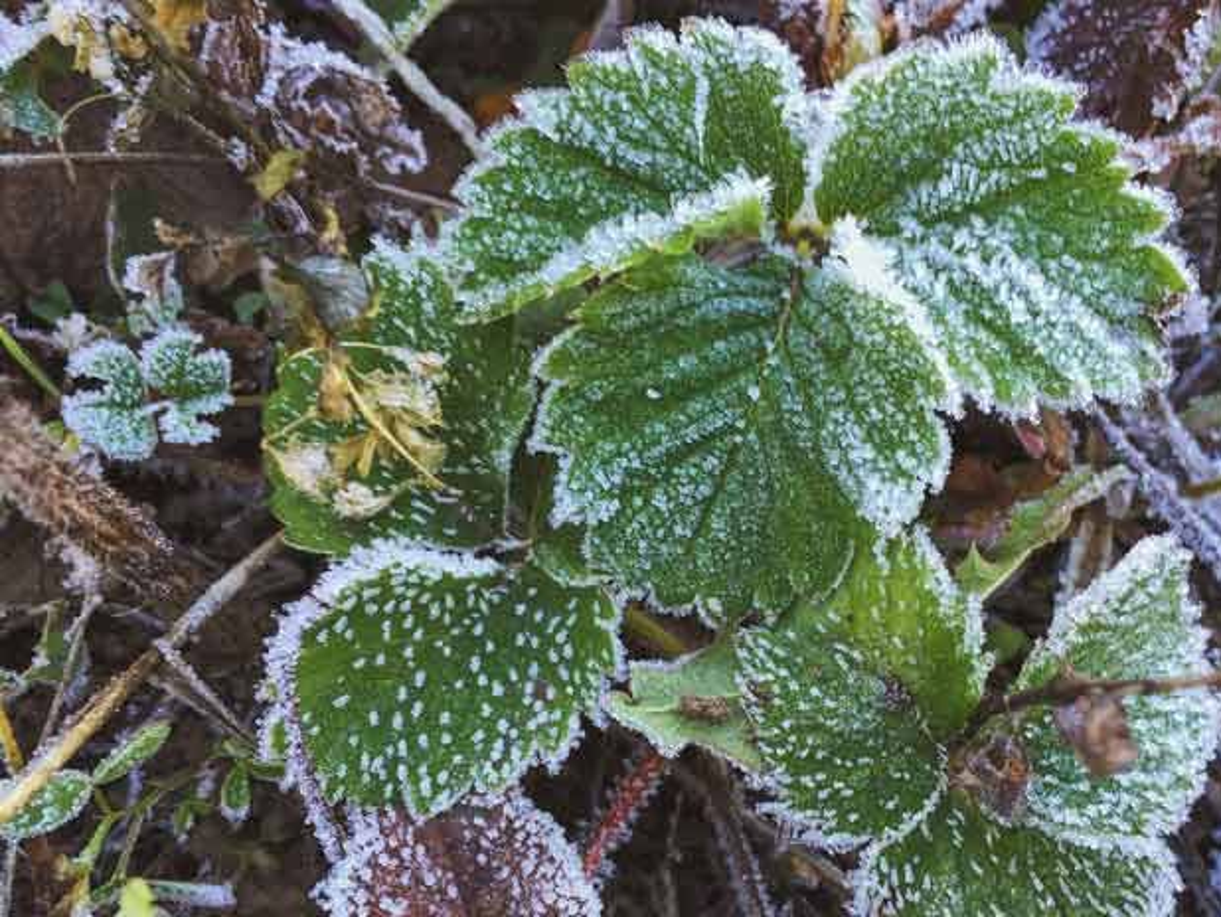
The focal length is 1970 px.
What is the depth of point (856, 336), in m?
0.266
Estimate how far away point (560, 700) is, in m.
0.274
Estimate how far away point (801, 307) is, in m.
0.272
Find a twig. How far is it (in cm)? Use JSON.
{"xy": [623, 811], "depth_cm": 29.6}
